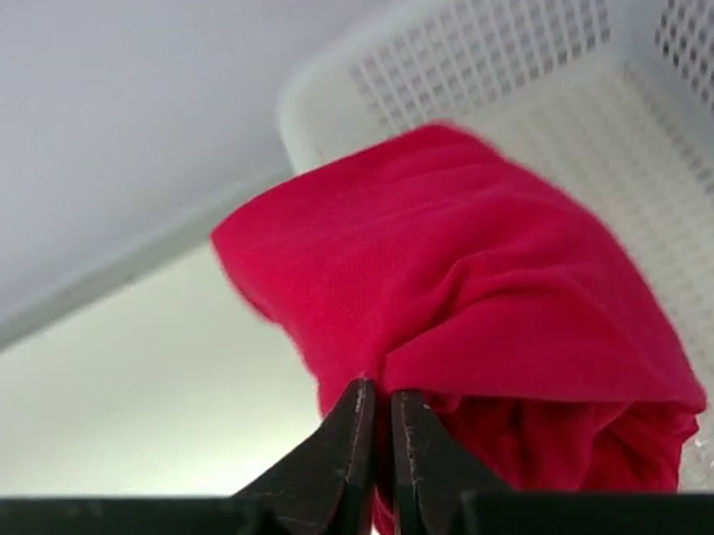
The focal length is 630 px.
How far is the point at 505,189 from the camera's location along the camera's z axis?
0.173 metres

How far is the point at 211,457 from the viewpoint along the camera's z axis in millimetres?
430

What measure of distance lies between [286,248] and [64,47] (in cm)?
24.3

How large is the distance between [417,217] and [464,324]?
1.57 inches

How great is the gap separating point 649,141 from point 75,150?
0.366 meters

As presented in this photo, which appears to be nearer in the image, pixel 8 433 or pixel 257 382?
pixel 257 382

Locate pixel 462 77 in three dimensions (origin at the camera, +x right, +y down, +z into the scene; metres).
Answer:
(0.069, -0.123, 0.414)

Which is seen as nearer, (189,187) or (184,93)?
(184,93)

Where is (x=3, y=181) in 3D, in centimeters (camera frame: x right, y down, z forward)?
(-22.8, -5.5, 41.7)

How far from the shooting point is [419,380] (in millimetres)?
130

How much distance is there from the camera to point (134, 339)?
0.486 metres

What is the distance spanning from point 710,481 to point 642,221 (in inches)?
6.08

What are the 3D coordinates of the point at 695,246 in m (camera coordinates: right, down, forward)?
(0.199, -0.012, 0.362)

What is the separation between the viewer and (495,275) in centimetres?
14.9

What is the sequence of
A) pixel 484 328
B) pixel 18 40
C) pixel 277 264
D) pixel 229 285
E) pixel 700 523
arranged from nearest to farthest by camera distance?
pixel 700 523 < pixel 484 328 < pixel 277 264 < pixel 18 40 < pixel 229 285

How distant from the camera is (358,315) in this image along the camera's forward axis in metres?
0.153

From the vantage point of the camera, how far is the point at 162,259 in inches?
19.88

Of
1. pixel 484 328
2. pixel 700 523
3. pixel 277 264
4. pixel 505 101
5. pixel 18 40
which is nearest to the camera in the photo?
pixel 700 523

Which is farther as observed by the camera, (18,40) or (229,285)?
(229,285)

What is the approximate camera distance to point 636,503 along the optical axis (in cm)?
3.2

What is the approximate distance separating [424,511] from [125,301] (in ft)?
1.550

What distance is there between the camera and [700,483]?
0.323 metres

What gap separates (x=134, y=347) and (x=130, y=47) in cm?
22.5
